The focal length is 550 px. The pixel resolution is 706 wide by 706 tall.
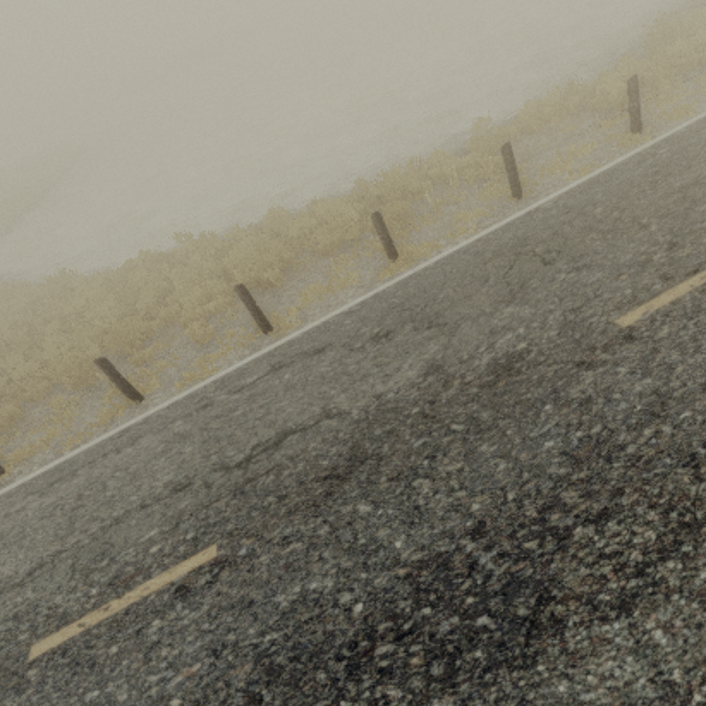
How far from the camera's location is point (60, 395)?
11491 mm

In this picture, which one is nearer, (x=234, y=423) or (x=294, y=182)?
(x=234, y=423)

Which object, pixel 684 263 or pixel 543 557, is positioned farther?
pixel 684 263

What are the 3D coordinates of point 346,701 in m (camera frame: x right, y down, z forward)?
(-0.04, 2.79, 4.32)

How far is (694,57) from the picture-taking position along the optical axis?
1076cm

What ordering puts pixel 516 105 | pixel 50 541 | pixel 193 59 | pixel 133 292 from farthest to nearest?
pixel 193 59 > pixel 516 105 > pixel 133 292 > pixel 50 541

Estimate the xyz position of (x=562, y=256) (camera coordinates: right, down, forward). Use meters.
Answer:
(2.98, -1.35, 7.55)

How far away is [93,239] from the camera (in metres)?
21.5

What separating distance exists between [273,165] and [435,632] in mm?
17893

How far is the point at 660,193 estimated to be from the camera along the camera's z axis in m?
7.74

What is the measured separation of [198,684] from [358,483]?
233 cm

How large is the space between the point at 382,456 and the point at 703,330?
3.70 m

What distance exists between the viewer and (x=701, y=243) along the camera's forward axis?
6.50 m

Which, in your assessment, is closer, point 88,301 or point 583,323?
point 583,323

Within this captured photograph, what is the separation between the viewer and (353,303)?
30.1 feet

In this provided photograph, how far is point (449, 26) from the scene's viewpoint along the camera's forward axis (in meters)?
26.5

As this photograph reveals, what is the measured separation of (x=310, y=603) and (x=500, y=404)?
2.81 meters

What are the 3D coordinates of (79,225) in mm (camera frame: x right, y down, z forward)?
(-11123, -5196, 24272)

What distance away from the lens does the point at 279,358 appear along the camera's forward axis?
28.8ft

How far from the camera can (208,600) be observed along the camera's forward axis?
5647mm

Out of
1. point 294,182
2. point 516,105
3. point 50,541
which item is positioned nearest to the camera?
point 50,541
